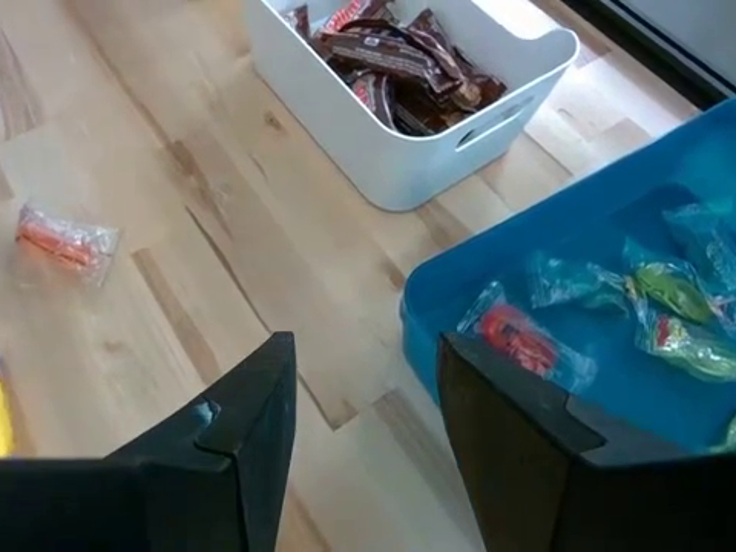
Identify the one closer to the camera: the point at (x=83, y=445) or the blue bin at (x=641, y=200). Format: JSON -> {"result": "point at (x=83, y=445)"}
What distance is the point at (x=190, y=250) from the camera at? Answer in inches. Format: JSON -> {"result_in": 11.8}
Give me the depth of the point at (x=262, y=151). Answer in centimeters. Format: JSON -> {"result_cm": 33.7}
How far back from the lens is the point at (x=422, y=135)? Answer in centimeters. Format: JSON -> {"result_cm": 32.6}
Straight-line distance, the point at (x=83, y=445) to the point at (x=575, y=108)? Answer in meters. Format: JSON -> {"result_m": 0.391}
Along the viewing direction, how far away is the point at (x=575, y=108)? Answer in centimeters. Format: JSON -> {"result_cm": 37.9}
